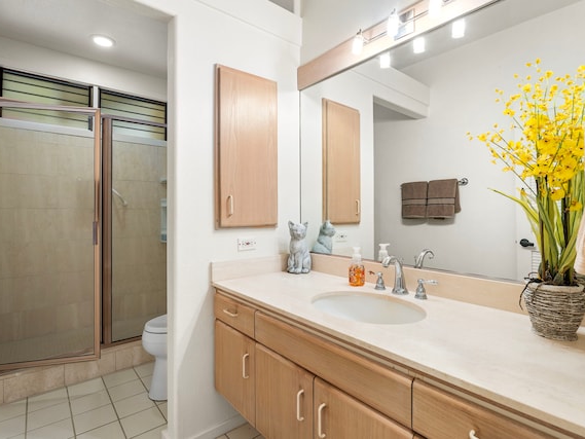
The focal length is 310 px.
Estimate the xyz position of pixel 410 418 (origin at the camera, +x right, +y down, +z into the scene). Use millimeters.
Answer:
(299, 503, 786)

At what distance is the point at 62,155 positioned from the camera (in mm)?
2428

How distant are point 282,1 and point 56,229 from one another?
92.6 inches

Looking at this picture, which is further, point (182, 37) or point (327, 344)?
point (182, 37)

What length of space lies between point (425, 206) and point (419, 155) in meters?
0.24

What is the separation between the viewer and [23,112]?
2426 mm

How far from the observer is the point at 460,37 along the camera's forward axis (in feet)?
4.36

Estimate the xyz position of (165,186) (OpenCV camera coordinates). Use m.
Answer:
(-1.18, -0.30, 2.93)

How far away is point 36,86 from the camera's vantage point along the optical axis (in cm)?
256

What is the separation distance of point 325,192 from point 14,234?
7.36ft

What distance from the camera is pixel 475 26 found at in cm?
127

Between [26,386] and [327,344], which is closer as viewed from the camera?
[327,344]

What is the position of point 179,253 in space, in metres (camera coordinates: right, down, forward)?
(-0.57, 0.17, 1.59)

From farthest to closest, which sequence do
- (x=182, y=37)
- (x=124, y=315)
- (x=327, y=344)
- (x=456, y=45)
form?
(x=124, y=315) > (x=182, y=37) > (x=456, y=45) > (x=327, y=344)

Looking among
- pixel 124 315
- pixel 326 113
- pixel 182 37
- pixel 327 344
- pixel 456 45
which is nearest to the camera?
pixel 327 344

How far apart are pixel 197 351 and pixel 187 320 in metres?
0.18

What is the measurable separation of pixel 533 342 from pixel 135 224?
2.84 m

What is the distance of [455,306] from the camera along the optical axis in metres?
1.19

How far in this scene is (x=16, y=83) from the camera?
247 cm

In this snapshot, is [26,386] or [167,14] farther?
[26,386]

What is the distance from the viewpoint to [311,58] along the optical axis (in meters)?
1.99

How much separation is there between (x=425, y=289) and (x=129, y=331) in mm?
2439

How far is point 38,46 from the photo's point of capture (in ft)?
8.12
